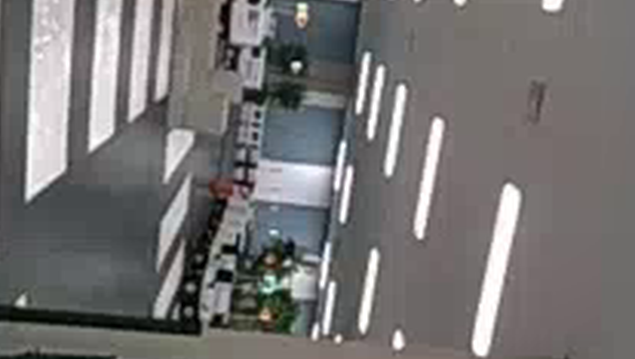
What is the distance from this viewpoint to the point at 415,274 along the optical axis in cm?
684.9

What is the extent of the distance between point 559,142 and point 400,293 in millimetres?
3979

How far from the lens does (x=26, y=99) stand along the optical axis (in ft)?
9.789

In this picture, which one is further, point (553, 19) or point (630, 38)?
point (553, 19)

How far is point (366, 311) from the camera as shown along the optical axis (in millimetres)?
8944

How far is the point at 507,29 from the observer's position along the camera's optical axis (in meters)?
4.909

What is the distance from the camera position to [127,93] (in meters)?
4.805

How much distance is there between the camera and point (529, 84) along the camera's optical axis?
4333 mm

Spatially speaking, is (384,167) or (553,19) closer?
(553,19)

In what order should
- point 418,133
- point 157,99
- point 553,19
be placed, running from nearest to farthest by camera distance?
point 553,19 < point 157,99 < point 418,133

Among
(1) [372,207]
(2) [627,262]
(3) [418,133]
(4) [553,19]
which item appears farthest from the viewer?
(1) [372,207]

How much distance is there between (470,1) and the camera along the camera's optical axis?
6.069m

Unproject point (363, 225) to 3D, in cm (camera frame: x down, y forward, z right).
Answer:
(70.7, 1032.0, 73.2)

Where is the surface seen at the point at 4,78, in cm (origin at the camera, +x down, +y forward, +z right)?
(-40.8, 274.1, -124.4)

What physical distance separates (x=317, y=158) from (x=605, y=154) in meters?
10.889

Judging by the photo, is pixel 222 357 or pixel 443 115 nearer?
pixel 222 357

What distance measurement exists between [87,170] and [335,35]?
9.932 meters

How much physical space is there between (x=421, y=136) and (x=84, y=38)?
173.89 inches

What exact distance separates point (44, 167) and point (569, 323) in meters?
2.746

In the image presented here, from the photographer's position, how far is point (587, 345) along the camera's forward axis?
3.155 m

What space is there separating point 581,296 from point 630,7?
1.446 metres

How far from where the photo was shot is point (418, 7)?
828.4 cm

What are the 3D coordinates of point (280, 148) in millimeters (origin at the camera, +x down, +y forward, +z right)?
(-650, 14018, -737)
